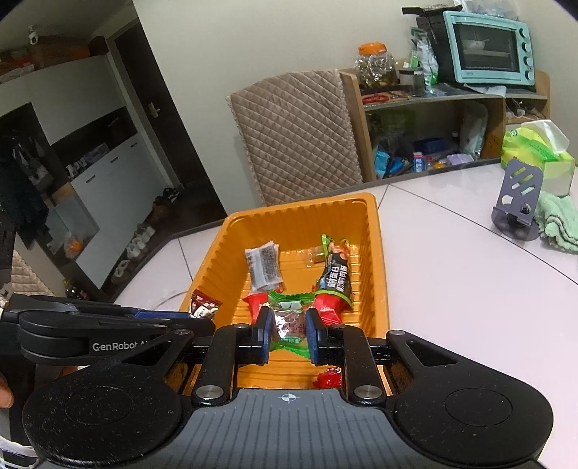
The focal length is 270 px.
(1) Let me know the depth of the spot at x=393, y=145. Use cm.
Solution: 108.5 cm
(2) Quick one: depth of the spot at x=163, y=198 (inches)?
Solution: 106.5 in
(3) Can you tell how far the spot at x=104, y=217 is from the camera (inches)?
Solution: 75.7 in
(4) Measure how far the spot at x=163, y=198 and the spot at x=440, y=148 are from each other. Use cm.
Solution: 266.1 cm
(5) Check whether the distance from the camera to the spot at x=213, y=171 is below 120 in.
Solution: yes
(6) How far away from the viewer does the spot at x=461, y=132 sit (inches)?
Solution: 37.6 in
